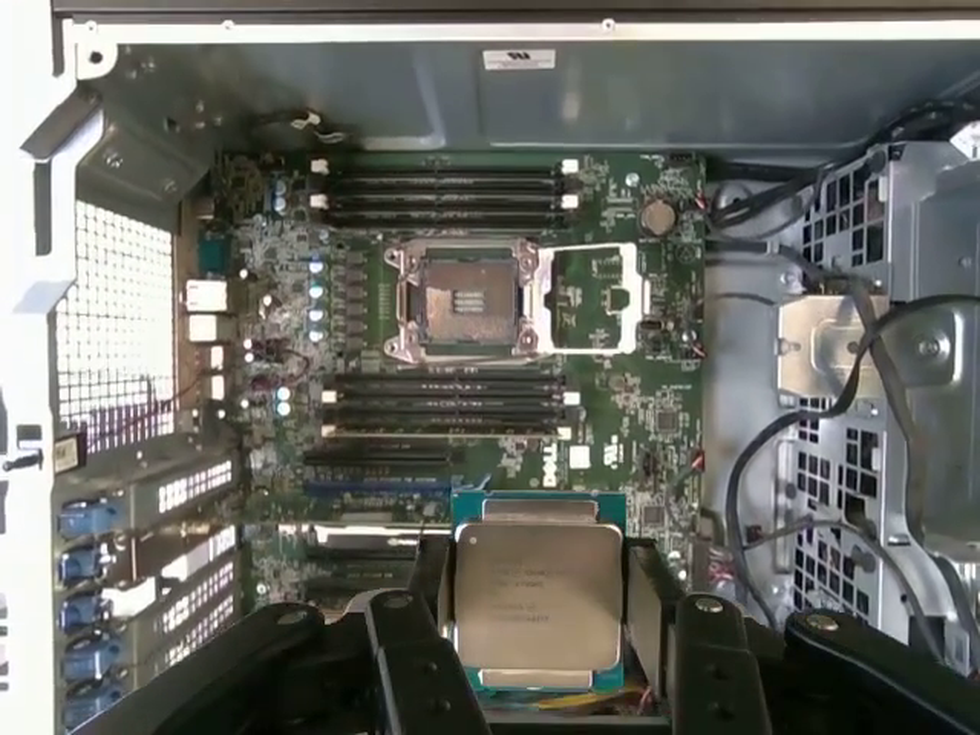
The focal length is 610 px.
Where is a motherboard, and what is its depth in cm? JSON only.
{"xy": [464, 320], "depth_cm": 36.8}
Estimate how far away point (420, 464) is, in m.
0.367
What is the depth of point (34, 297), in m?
0.228
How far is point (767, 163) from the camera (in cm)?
38.3
